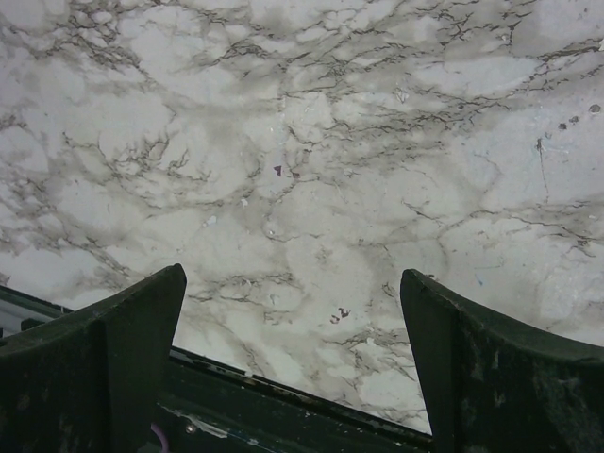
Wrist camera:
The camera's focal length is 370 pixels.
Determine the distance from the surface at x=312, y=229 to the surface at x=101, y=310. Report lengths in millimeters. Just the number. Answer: 230
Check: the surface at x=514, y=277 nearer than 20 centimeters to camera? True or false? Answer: False.
